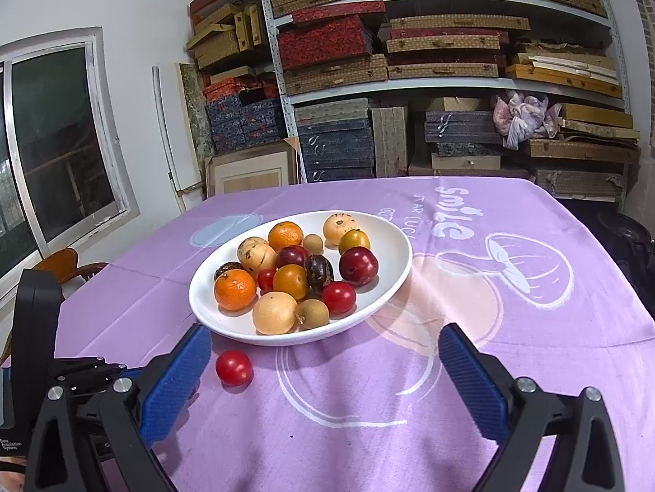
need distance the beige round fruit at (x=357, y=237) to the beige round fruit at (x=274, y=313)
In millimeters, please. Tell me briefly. Roughly 135mm.
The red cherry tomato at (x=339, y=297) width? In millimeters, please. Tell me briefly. About 30mm, judging by the image.
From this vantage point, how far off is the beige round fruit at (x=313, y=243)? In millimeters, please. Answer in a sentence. I'd say 356mm.
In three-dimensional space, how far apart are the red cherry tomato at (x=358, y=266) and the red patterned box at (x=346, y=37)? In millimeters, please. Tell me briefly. Close to 1189mm.
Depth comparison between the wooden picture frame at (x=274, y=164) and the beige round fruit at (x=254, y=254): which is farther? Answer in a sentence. It's the wooden picture frame.
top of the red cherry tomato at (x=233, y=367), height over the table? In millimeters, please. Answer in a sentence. It reaches 26mm.
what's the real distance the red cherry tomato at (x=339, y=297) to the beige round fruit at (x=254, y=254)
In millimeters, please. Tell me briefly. Just about 115mm.
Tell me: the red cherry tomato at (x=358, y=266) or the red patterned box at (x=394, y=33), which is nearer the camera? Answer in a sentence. The red cherry tomato is in front.
